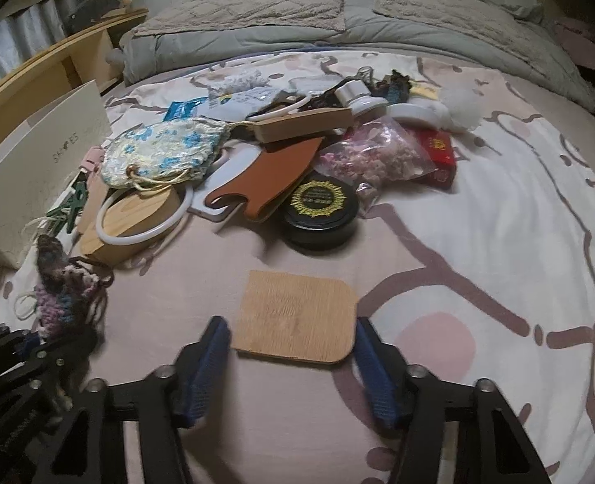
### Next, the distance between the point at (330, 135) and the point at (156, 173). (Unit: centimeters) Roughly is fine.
13 cm

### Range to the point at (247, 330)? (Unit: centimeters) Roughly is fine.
The depth is 11 cm.

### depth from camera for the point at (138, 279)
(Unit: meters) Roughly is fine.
I'd say 0.14 m.

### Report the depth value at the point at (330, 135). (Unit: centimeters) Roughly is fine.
Roughly 18 cm.

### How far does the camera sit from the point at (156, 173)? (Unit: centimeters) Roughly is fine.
17 cm, roughly.

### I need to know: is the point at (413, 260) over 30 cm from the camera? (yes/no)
No

